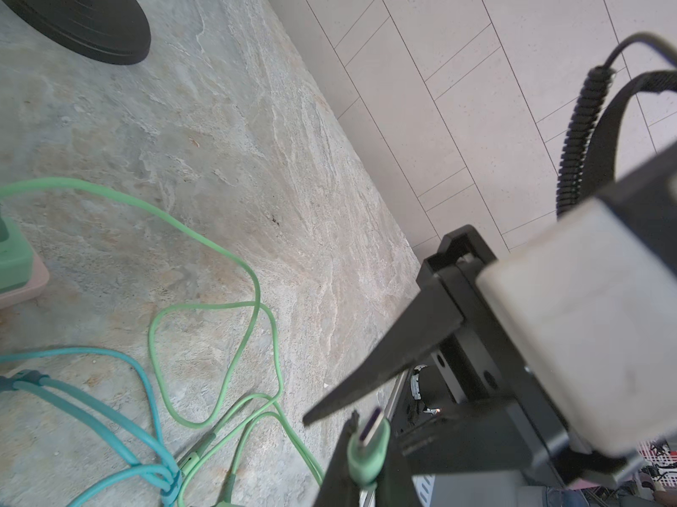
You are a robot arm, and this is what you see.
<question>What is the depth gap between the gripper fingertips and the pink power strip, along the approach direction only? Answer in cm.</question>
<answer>9.1 cm</answer>
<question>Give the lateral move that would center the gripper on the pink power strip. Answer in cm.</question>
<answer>left by 21.2 cm</answer>
